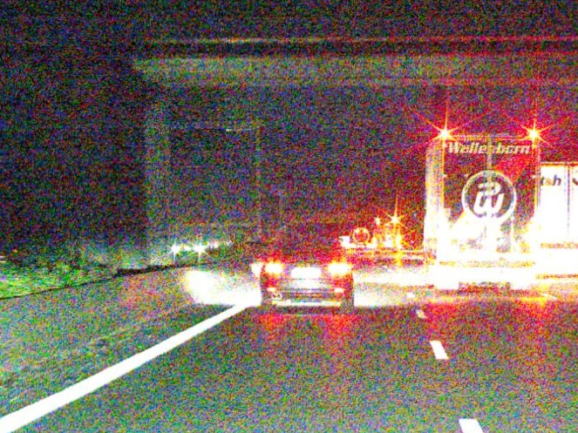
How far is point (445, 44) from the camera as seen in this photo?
58.0 metres

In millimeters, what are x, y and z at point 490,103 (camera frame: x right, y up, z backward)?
(4907, 2739, -72711)

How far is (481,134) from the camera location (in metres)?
72.6

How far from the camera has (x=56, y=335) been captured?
35196mm

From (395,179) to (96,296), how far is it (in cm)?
3294

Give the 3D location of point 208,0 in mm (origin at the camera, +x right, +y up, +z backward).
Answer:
(-1362, 3640, -50693)

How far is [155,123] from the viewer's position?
5816cm

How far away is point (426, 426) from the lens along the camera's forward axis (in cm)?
2369

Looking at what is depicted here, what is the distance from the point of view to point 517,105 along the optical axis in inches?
2858

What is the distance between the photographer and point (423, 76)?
6614 centimetres

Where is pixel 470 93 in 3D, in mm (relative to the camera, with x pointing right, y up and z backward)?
(4418, 2978, -72684)

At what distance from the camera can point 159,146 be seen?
58223mm

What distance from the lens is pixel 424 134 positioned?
72806 mm
